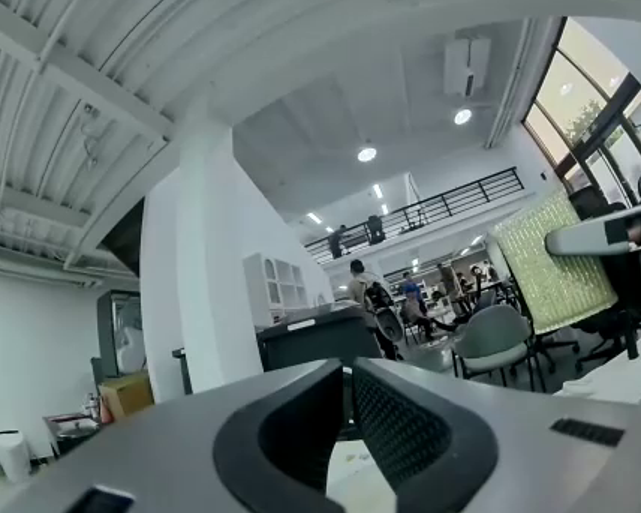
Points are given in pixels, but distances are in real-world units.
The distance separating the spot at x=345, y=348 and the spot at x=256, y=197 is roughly 275 centimeters.
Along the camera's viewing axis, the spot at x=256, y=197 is 319 centimeters out.
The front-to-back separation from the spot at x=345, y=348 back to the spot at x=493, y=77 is 233 centimeters.
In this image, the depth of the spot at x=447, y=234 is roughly 528 centimeters.
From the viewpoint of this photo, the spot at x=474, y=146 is 514 centimeters away.
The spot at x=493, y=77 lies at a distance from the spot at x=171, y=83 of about 593 centimeters.
